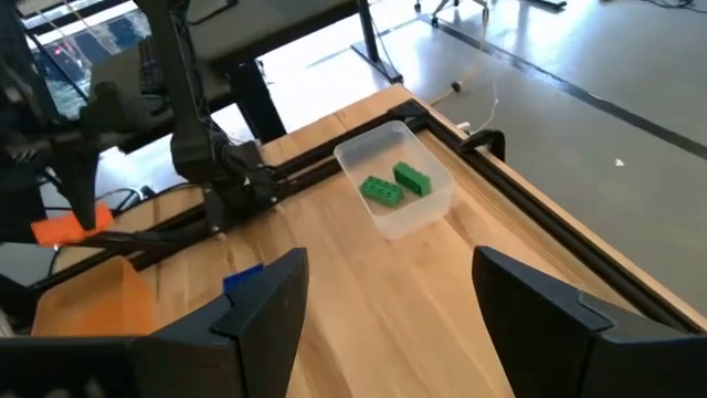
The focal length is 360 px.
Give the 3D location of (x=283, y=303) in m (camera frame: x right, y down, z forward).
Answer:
(-0.018, 0.024, 0.082)

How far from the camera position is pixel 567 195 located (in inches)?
63.67

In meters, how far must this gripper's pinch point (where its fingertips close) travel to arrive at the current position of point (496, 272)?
0.03

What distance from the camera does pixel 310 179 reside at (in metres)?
0.65

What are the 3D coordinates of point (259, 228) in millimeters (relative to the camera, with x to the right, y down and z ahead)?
(-172, 47, 610)

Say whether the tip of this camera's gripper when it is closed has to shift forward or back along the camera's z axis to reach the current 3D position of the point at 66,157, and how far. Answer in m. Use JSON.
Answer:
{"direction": "forward", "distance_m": 0.188}

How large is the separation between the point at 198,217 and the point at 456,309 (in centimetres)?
47.6

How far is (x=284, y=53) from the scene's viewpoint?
318.1 cm

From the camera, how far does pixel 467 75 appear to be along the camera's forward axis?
2.42 meters

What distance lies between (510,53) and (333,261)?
2.49 meters

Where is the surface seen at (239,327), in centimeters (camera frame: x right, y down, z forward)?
(-2.1, 2.2, 6.2)

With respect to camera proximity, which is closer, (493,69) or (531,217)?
(531,217)

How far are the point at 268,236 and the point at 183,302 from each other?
16.0 cm

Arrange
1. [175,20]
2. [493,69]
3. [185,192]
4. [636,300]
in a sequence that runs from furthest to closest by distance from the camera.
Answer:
[493,69] > [185,192] > [175,20] > [636,300]

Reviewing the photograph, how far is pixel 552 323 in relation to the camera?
0.07m

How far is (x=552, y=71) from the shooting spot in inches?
88.58

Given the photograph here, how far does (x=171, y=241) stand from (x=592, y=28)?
2977mm

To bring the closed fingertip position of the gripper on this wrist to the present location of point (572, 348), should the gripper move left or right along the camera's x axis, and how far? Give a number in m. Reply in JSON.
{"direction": "right", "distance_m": 0.027}

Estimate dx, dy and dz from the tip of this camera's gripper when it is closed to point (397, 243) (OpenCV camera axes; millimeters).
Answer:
(44, 45, 419)

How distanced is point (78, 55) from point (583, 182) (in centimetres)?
326.4

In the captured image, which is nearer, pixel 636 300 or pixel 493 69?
pixel 636 300

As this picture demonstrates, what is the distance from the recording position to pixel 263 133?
96.7 centimetres

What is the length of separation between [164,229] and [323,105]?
6.463 ft

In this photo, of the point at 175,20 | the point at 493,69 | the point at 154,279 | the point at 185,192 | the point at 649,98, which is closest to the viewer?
the point at 175,20

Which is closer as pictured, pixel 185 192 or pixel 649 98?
pixel 185 192

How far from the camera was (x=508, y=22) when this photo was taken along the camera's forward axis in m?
2.78

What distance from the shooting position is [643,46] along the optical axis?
2206mm
